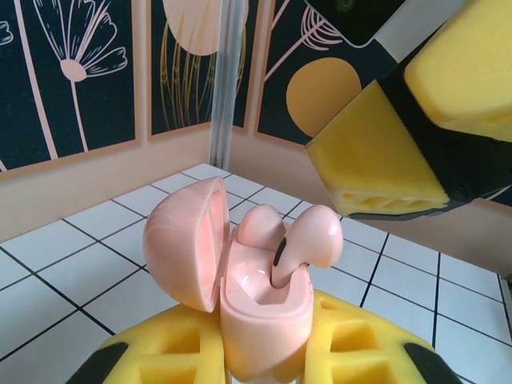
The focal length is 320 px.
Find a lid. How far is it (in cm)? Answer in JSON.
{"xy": [186, 238], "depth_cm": 6.3}
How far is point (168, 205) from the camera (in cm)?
7.2
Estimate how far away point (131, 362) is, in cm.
5.8
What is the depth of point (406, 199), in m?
0.111
